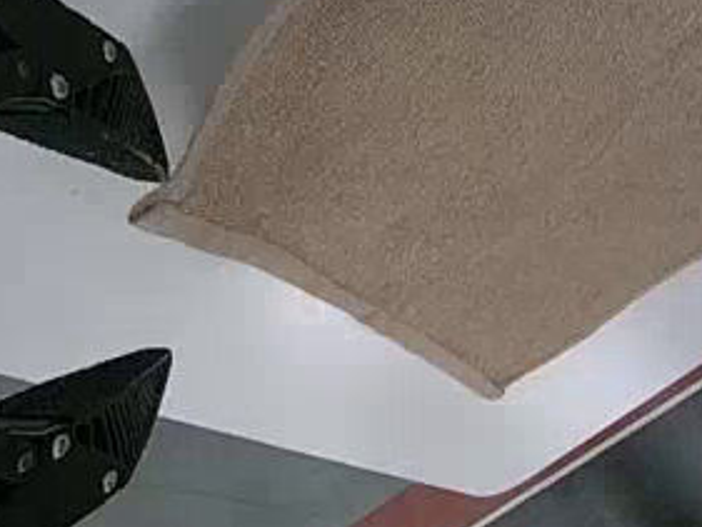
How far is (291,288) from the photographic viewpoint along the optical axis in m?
0.309

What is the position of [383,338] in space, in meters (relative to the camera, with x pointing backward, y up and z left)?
(-0.358, -0.049, -0.022)

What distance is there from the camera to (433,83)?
250 millimetres

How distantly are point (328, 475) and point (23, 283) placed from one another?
2069 mm

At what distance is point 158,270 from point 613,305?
1.028 ft

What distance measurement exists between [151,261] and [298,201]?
80 mm

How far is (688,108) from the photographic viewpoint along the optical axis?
0.291m

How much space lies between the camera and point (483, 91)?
25.7 cm

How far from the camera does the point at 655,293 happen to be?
40.5cm

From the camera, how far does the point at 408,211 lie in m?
0.294

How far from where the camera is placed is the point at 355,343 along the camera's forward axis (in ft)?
1.160

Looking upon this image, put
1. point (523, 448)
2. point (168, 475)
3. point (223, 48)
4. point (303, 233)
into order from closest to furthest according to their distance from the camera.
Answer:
1. point (223, 48)
2. point (303, 233)
3. point (523, 448)
4. point (168, 475)

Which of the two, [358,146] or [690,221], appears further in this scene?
[690,221]

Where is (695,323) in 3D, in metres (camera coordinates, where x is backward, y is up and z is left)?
(-0.449, -0.051, -0.292)

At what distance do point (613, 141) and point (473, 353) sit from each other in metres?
0.174

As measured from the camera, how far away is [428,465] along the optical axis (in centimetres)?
49.3

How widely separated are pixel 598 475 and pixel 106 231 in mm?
3453

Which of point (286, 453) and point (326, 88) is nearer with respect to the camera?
point (326, 88)

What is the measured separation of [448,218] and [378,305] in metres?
0.071

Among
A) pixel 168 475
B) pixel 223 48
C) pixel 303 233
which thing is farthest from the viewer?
pixel 168 475

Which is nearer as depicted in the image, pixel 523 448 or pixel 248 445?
pixel 523 448

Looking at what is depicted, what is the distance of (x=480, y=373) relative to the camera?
1.348ft

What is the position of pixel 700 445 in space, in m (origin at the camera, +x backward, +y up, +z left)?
(-3.267, -1.125, -2.156)
